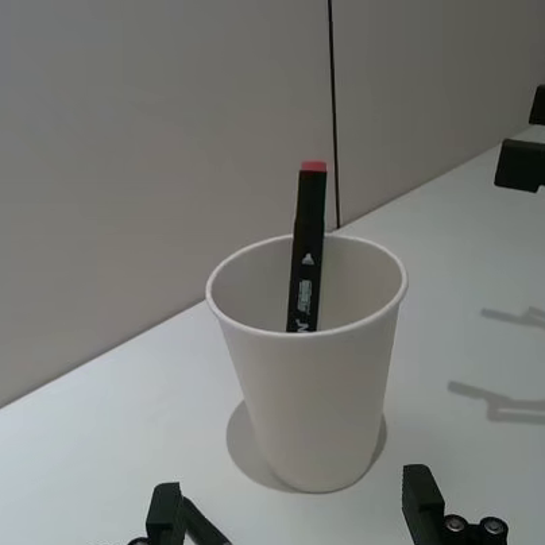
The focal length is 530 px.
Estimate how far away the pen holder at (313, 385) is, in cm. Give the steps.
True size ≈ 7.3 cm
Edges: (227, 344), (386, 375)
Apparent size = √((386 - 227)² + (375 - 344)²) = 162 px
Distance = focal length × true size / apparent size = 530 × 7.3 / 162 = 23.9 cm
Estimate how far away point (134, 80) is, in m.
0.343
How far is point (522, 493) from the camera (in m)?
0.261
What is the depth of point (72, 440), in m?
0.319
